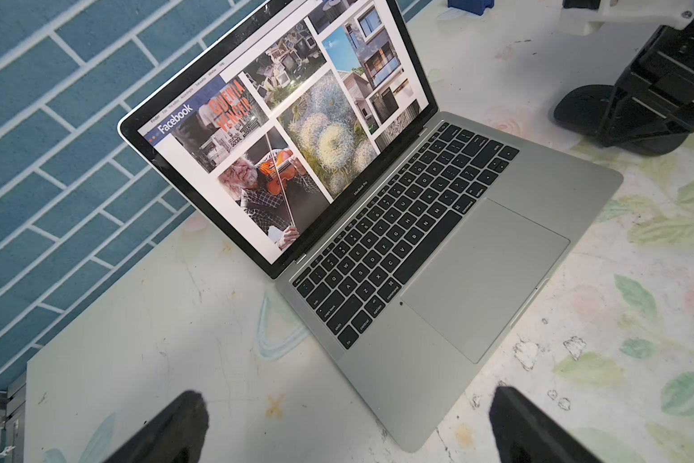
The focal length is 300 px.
What left-right and up-down translation of the end effector aligns it with the flat black mouse near (580, 111), leaving depth alone in inches? No need to be exact. Count left and up as positive.
Answer:
(-10, 2)
Robot, how far forward along the tool axis is the flat black mouse near (580, 111) from your fingertips in inches? No need to be exact.
Answer:
11
